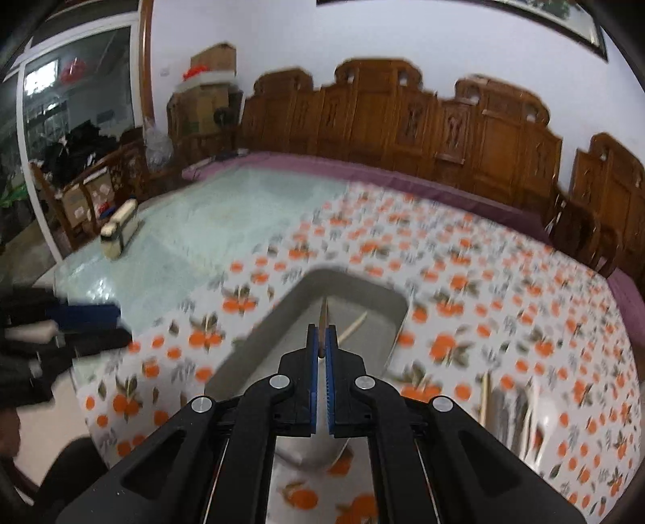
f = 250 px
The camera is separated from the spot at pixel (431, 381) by 9 inches.
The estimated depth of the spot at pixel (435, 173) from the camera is 43 inches.
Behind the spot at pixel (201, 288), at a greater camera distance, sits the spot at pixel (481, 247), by 4 inches.
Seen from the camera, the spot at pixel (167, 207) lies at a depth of 24 inches.
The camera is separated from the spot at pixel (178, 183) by 57 inches.
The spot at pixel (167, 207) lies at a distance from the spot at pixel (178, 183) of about 43 inches.
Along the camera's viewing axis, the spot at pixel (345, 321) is 12 inches out.
